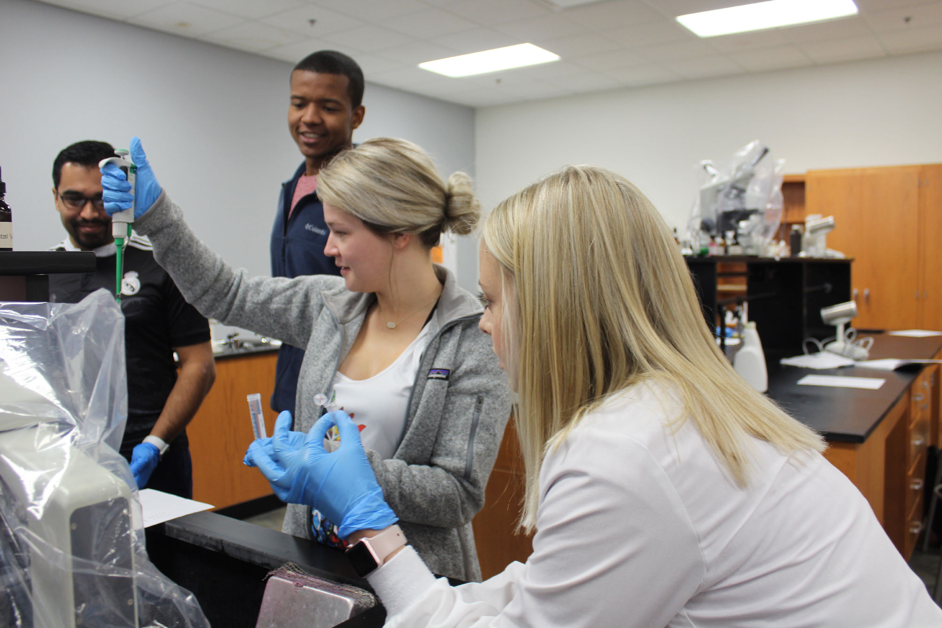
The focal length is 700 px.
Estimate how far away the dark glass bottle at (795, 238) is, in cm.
411.7
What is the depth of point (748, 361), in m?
2.441
